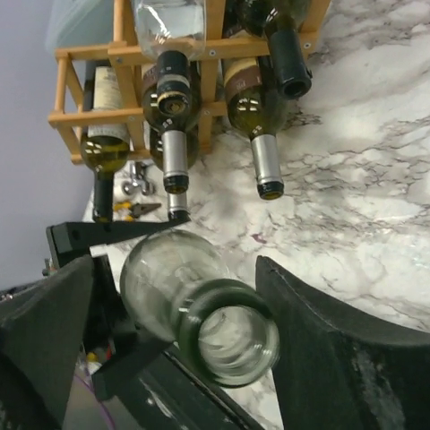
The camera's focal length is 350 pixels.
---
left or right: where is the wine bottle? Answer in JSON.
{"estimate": "left"}
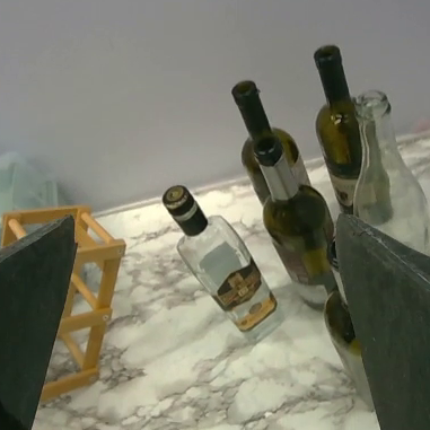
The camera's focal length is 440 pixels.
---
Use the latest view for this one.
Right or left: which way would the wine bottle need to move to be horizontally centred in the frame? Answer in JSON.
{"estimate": "left"}
